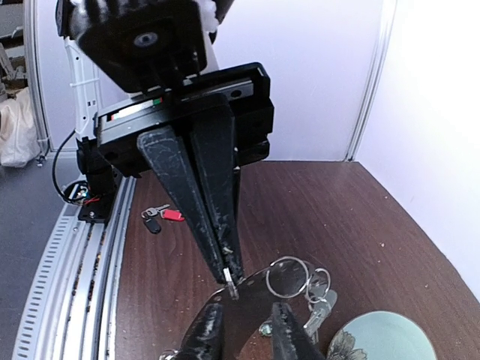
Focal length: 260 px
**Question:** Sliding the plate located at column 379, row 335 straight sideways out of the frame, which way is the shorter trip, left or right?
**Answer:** right

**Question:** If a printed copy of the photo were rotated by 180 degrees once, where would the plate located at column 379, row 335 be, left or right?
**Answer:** left

